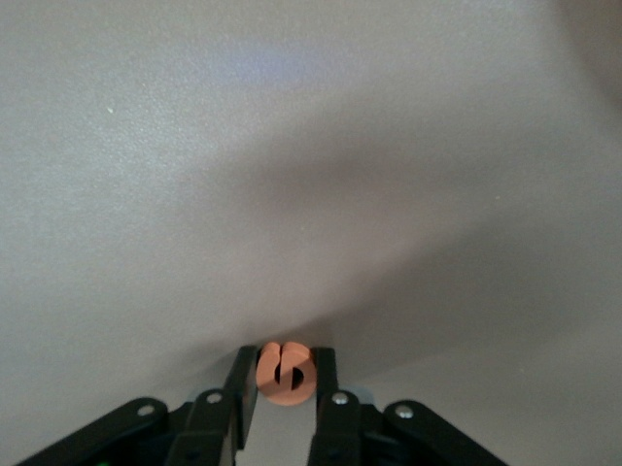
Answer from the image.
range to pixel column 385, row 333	0.157 meters
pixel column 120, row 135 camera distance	0.137 meters
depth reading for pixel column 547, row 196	0.148 meters
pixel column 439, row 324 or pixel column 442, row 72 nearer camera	Pixel column 442, row 72
